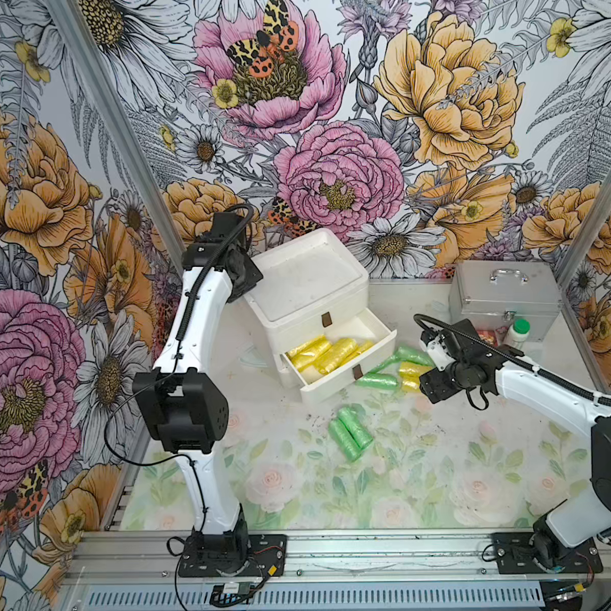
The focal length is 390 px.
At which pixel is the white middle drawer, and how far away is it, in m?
(313, 366), 0.919 m
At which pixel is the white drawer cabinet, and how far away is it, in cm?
(319, 284), 89.4 cm
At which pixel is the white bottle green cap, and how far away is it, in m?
(519, 332), 1.000 m
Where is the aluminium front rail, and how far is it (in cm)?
(442, 557), 76.7 cm
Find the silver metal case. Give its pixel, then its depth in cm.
(481, 300), 100.2 cm
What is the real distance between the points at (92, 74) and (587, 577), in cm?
138.4
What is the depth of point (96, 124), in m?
0.83
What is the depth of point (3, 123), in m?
0.61
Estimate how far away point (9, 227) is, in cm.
62.1
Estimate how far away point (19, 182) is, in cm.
63.8
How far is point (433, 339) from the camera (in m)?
0.82
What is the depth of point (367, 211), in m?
1.08
